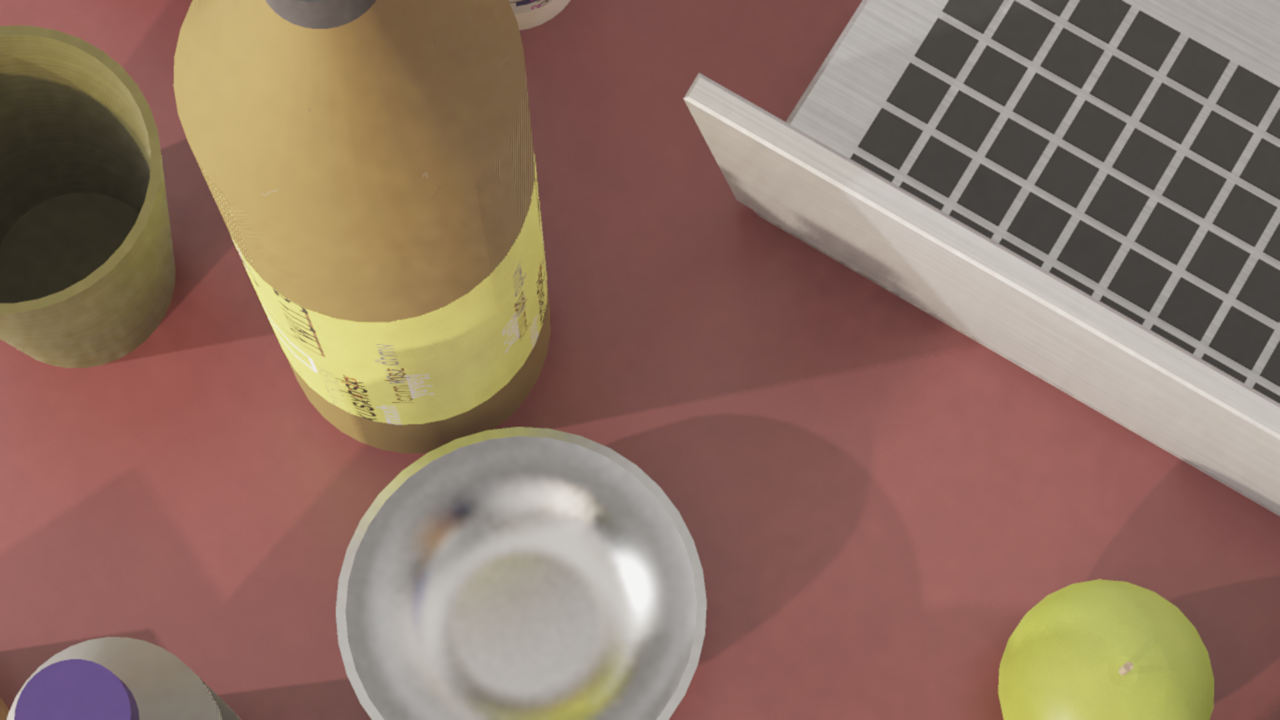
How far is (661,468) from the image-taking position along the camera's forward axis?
897 millimetres

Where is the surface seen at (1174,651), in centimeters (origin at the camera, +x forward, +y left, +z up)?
(82.4, -16.1, -8.8)

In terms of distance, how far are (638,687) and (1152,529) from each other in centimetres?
17.7

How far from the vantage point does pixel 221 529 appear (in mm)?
891

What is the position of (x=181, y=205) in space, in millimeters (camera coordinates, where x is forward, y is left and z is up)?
(921, 154, 52)

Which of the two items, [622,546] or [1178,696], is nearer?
[1178,696]

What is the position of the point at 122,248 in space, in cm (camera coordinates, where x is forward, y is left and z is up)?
(80.1, 15.2, 3.3)

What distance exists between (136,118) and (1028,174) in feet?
0.966

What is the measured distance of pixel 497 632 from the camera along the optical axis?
87.8cm

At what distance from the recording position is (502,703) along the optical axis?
34.34 inches

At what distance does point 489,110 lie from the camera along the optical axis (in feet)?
2.206

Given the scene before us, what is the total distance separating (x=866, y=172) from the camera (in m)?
0.715

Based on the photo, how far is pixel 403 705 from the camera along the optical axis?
0.859 meters

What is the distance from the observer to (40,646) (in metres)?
0.881

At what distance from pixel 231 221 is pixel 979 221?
0.962ft

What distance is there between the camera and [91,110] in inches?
33.72

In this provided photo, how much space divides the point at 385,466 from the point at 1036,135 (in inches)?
9.58

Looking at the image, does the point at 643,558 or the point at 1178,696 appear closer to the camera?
the point at 1178,696

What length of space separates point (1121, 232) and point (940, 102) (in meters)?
0.074

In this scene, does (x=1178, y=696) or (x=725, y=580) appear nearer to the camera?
(x=1178, y=696)

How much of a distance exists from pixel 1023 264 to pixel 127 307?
29.6cm
